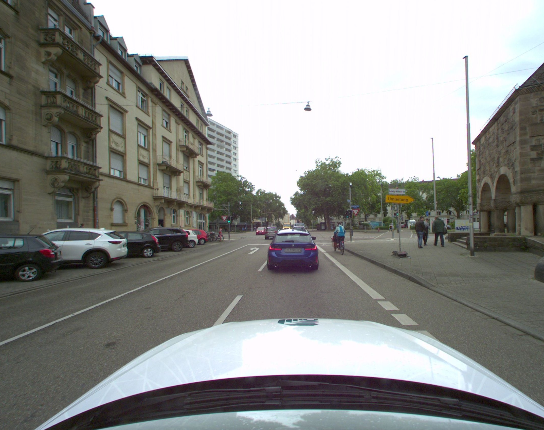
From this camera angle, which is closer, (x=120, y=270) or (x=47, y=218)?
(x=120, y=270)

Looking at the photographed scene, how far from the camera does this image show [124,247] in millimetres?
12109

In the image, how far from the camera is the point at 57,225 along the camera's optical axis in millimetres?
16144

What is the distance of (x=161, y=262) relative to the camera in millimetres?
13128

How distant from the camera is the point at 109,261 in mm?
11122

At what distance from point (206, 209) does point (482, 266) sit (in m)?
36.0

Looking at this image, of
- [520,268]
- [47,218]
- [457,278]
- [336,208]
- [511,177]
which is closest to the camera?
[457,278]

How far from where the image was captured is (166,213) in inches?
1128

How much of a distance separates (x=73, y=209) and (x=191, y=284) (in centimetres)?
1516

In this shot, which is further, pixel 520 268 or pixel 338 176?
pixel 338 176

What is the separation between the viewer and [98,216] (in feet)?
63.0

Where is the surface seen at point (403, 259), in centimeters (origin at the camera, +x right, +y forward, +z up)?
(535, 939, -177)

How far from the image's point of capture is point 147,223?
2576 cm

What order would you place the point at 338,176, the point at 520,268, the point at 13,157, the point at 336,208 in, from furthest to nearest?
the point at 336,208 > the point at 338,176 > the point at 13,157 > the point at 520,268

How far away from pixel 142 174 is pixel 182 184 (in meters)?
7.91

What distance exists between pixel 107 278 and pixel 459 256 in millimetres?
13004

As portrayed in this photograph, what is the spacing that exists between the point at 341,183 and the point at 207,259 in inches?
2162

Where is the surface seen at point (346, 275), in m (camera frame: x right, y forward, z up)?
(2.37, 7.43, -1.87)

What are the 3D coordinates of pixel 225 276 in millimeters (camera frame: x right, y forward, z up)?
(-1470, 8048, -1957)

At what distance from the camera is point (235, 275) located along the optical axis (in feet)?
26.1

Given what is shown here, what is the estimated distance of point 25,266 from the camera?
28.1ft

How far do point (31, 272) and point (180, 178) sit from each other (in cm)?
2509

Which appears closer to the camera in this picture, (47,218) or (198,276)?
(198,276)
